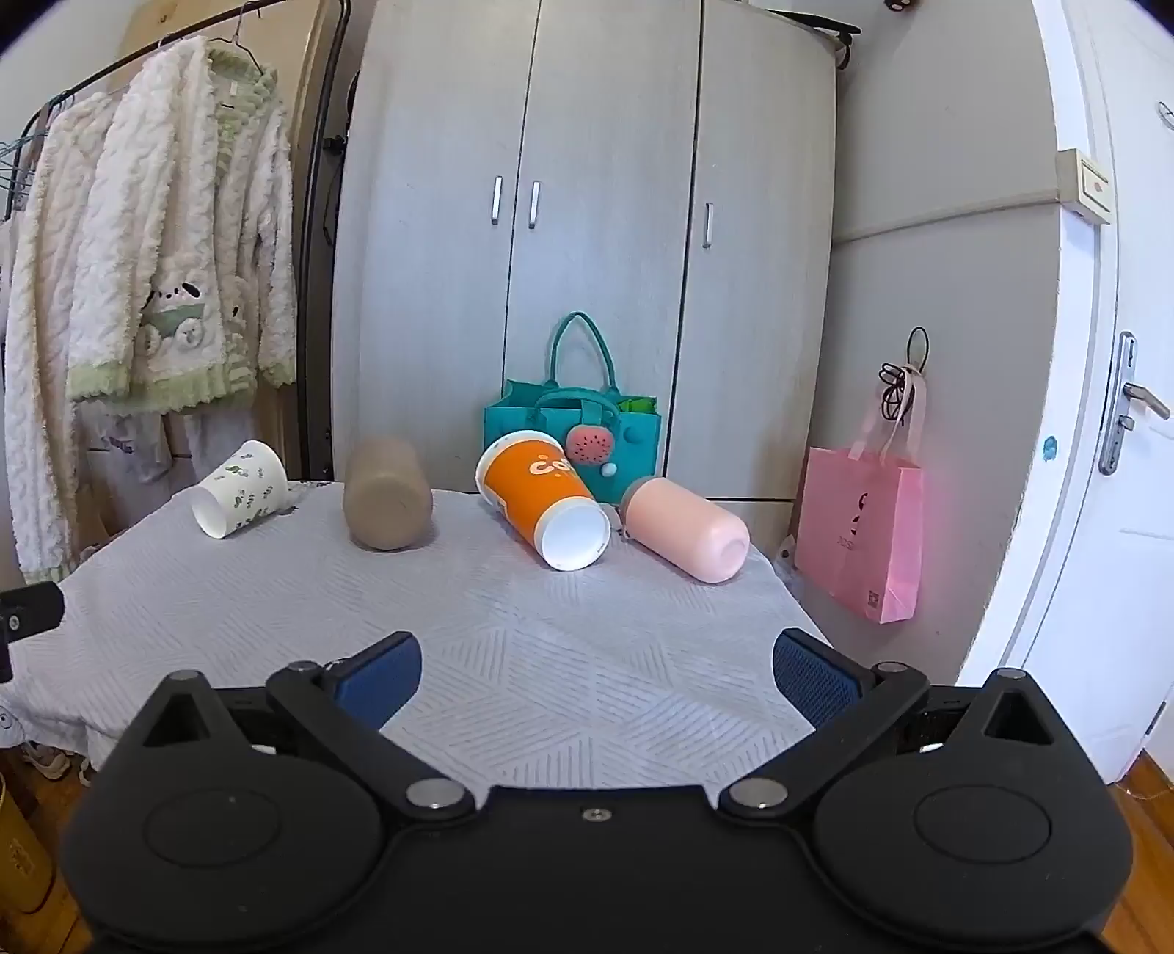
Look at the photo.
> Is it untrue that the white leaf-print cup at (246, 488) is not right of the pink tumbler at (679, 525)?
no
> Would someone who claims the white leaf-print cup at (246, 488) lies right of the image centre be mistaken?
yes
> Which direction, as seen by the camera, would carry the pink tumbler at (679, 525) toward the tan tumbler at (385, 494) rather than away from it: left or right?
left
> Suppose someone pokes the tan tumbler at (385, 494) so it slides left in the picture; does it go toward the centre or away from the centre of the frame?
away from the centre
> If this photo were flipped horizontally, which side would the pink bag at (858, 544) be on, right or left?
left
